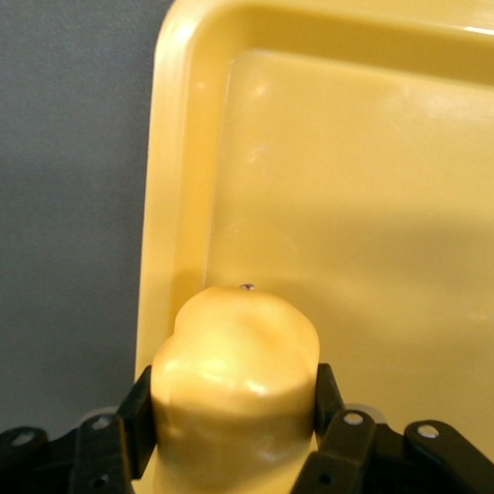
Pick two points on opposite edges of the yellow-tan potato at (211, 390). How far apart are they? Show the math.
True size ≈ 5.4 cm
Edges: (150, 390), (314, 390)
Apparent size = 314 - 150 = 164 px
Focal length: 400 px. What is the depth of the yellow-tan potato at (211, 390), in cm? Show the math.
Depth = focal length * true size / apparent size = 400 * 5.4 / 164 = 13.2 cm
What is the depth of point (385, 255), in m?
0.193
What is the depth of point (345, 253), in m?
0.192
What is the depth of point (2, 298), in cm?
20.4
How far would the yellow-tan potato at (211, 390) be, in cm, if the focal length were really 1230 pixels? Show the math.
Depth = focal length * true size / apparent size = 1230 * 5.4 / 164 = 40.5 cm
